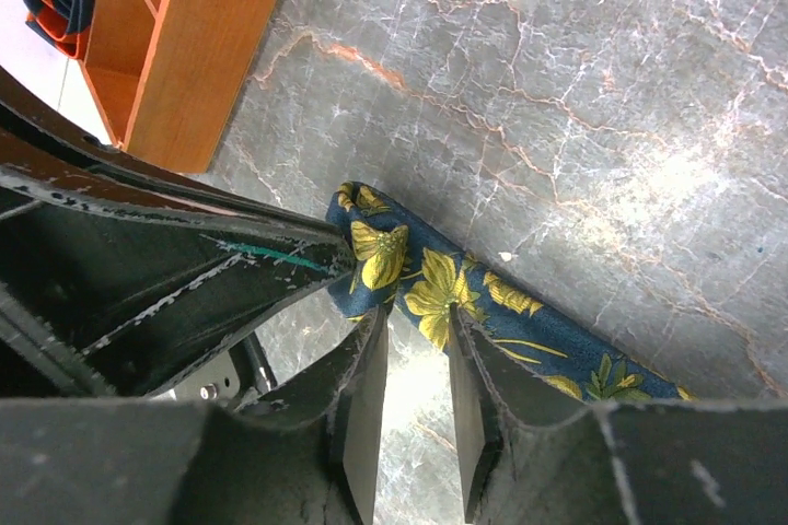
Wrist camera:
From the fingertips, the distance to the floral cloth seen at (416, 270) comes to 0.030 m.
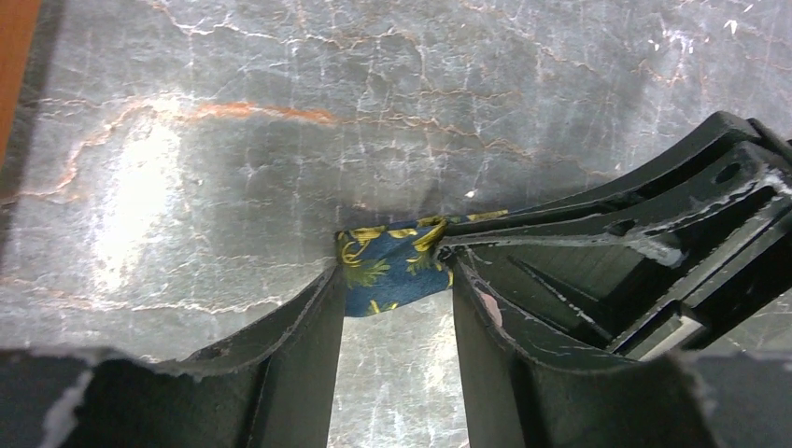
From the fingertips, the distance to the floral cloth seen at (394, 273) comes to 0.026 m.
